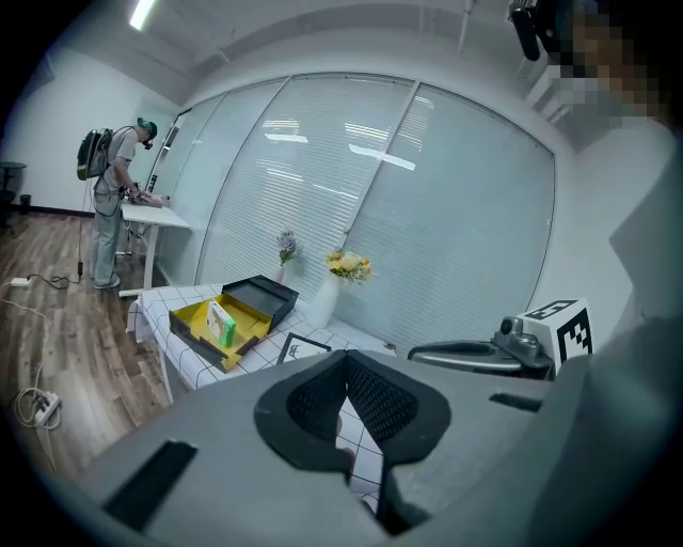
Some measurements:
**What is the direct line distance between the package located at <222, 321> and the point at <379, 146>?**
1045 millimeters

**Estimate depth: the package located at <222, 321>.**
327 millimeters

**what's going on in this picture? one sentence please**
a fisheye view past a gripper's jaws shows a table with a grid-patterned cloth, an open black and yellow box and flowers in vases, while someone wearing a backpack works at another table in the background.

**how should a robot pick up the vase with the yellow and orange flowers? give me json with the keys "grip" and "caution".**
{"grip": "close the jaws gently around the body of the white vase, below the flowers", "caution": "keep it upright and move slowly so it doesn't tip and the flowers don't get crushed"}

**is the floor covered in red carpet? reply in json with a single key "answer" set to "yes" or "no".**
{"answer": "no"}

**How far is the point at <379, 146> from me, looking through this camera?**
752 millimeters

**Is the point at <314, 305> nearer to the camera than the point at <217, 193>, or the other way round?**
the point at <314, 305>

